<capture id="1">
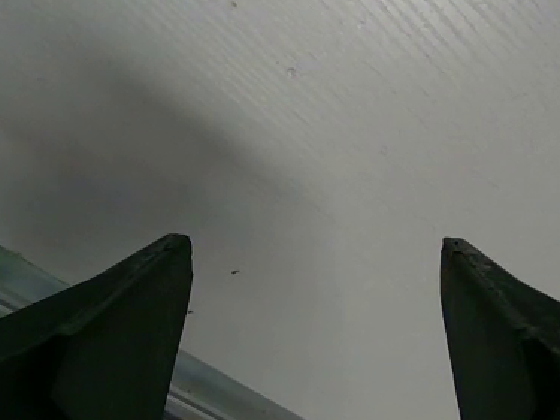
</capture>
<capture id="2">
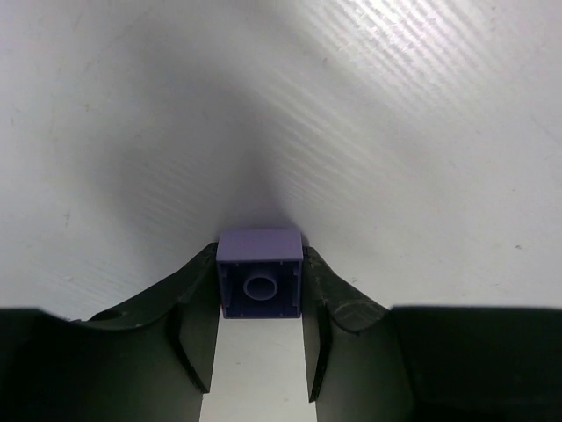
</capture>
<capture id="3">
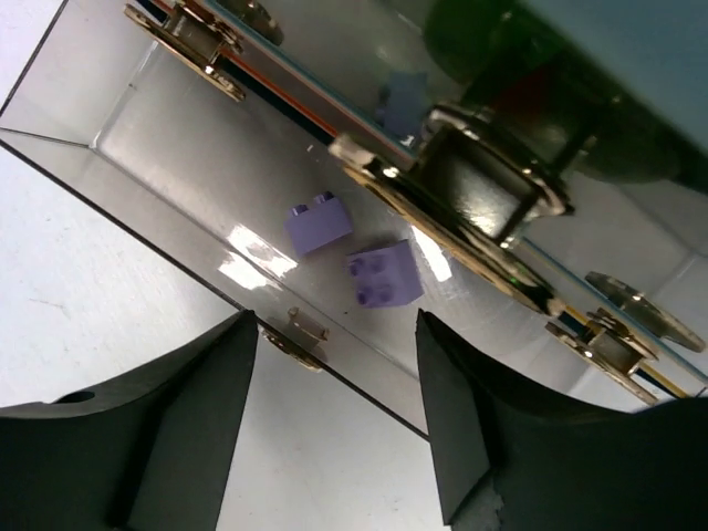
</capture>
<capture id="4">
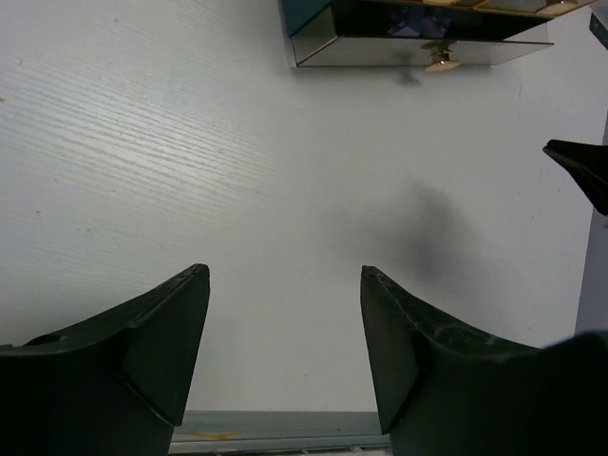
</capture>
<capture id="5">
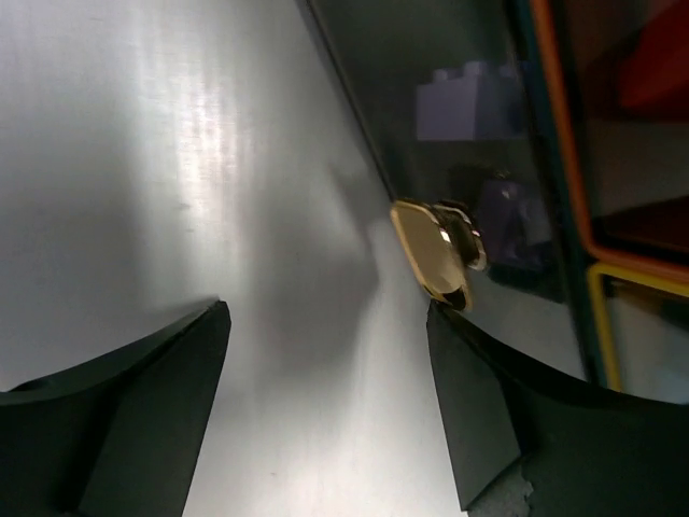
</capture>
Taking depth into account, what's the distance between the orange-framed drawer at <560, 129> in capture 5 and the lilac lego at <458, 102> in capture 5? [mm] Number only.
28
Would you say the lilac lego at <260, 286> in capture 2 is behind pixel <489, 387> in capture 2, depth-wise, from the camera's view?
Yes.
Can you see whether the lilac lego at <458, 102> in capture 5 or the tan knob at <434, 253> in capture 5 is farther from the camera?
tan knob
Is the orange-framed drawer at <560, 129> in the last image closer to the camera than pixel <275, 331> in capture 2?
Yes.
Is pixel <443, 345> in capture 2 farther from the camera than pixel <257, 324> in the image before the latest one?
No.
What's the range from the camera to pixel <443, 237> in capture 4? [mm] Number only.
473
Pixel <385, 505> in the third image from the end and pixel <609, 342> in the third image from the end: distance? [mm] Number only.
208
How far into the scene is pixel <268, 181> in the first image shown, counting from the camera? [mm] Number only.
256
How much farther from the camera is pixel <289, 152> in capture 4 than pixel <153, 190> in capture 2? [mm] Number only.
225
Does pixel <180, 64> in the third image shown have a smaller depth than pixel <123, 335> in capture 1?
No.
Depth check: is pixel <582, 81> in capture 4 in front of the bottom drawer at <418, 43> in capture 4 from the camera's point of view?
No.
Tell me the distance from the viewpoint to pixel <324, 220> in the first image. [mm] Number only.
266
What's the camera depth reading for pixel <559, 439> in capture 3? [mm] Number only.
47
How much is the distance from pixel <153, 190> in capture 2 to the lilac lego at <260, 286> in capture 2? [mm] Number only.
56
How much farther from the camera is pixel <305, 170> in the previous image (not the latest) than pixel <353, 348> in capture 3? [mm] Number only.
101
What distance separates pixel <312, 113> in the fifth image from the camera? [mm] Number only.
146
